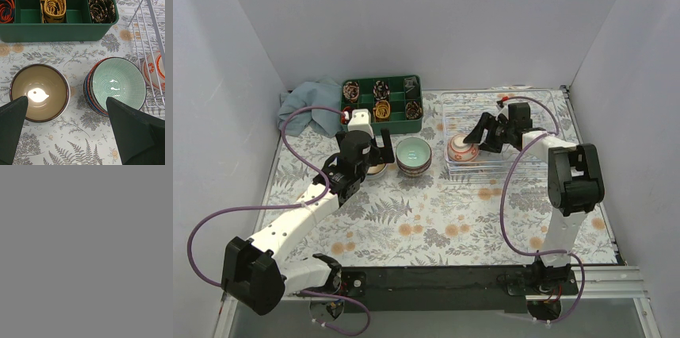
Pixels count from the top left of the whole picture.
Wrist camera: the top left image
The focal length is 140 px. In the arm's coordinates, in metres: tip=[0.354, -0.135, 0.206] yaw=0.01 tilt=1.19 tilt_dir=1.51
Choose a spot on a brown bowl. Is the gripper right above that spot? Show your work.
Brown bowl: pixel (39, 92)
Going straight down, the gripper lands at: (57, 111)
Gap right in the image: about -0.040 m
Gap up in the image: about 0.046 m
Image right, in the arm's axes = (cos(yaw), sin(yaw)) = (cos(0.01), sin(0.01)) = (1.000, 0.010)
Image up, in the arm's axes = (-sin(yaw), cos(yaw)) = (-0.010, 1.000)
Move = gap right * image right + gap up * image up = -0.040 * (1.000, 0.010) + 0.046 * (-0.010, 1.000) = (-0.040, 0.046) m
New position = tip + move = (0.354, -0.135) + (-0.040, 0.046) = (0.314, -0.089) m
Distance to move = sqrt((-0.040)^2 + 0.046^2) = 0.061 m
Lined up (within 0.02 m)? 0.061 >= 0.02, so no
